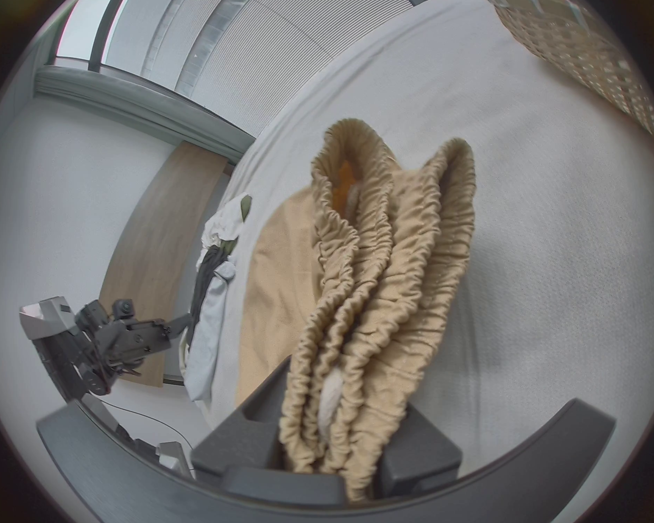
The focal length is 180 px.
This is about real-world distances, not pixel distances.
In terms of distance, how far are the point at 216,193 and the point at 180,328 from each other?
3.899 feet

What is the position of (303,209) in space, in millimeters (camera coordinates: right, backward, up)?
(-25, -186, 55)

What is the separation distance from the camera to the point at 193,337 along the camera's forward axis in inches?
16.28

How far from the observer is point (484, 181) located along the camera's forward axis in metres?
0.083

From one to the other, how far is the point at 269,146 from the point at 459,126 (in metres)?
0.591

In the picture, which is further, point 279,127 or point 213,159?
point 213,159

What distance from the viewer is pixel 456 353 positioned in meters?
0.075

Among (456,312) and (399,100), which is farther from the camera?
(399,100)

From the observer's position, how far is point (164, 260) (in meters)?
0.737

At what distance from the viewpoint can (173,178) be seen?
851mm

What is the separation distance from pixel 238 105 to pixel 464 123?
4.581 ft

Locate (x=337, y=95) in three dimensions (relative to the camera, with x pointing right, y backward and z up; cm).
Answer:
(2.2, -28.8, 33.8)

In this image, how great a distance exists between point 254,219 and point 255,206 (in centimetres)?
5.1

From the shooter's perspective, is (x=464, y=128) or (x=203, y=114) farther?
(x=203, y=114)

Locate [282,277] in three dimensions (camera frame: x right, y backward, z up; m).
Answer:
(-0.038, -0.151, -0.014)

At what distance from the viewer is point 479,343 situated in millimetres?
68

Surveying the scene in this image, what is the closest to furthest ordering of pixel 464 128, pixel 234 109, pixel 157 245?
pixel 464 128
pixel 157 245
pixel 234 109

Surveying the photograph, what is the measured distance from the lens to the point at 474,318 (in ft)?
0.242

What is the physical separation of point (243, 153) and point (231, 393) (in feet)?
4.669

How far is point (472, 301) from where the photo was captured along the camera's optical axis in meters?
0.077

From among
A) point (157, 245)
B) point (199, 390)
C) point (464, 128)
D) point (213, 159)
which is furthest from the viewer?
point (213, 159)

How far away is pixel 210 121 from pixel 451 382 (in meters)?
1.497

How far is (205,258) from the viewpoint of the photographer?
48.0 cm
